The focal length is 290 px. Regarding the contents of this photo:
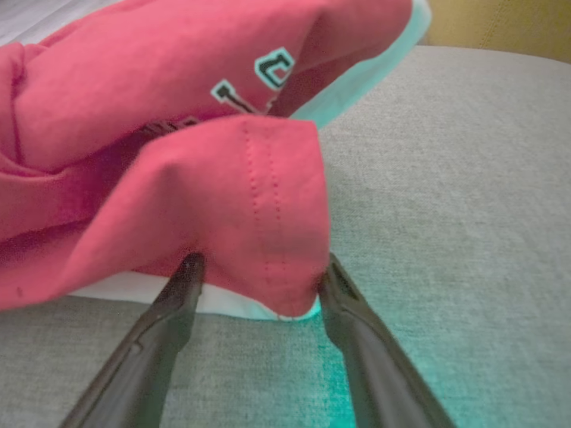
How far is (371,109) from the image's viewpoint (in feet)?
0.65

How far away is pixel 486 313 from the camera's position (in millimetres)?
111

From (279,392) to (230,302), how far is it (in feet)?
0.11

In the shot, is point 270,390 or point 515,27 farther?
point 515,27

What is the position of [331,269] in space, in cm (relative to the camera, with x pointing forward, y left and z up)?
(9.2, -1.4, -1.7)

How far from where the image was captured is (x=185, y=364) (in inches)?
3.50

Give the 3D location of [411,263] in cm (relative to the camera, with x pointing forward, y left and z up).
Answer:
(12.1, -5.0, -2.0)

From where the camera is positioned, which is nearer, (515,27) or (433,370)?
(433,370)

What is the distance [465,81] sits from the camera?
0.24m

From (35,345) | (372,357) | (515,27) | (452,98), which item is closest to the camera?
(372,357)

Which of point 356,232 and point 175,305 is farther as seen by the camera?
point 356,232

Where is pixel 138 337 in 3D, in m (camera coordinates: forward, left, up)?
(0.066, 0.036, -0.030)

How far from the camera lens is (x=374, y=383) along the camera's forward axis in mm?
61

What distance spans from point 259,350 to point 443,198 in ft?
0.36

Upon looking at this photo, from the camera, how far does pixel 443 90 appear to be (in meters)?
0.22

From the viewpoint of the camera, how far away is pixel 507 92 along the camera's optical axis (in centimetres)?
23.5

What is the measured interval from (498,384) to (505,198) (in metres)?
0.09

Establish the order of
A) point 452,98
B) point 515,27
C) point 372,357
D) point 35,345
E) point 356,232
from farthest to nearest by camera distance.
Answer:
point 515,27 → point 452,98 → point 356,232 → point 35,345 → point 372,357

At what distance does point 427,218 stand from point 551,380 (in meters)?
0.07

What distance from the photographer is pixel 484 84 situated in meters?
0.24

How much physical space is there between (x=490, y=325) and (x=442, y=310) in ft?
0.06

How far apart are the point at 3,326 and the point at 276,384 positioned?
9.9 cm

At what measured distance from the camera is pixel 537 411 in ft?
0.30
